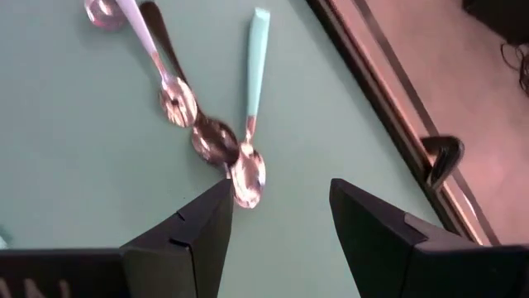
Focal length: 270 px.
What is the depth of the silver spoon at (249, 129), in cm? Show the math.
Physical span ≈ 18.4 cm
Endpoints: (247, 207), (252, 19)
Span in the image = √((252 - 247)² + (207 - 19)²) = 188 px
Depth = focal length · physical span / span in the image = 270 · 18.4 / 188 = 26.4 cm
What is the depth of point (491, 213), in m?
1.693
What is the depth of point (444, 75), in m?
1.663
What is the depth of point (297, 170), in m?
0.282
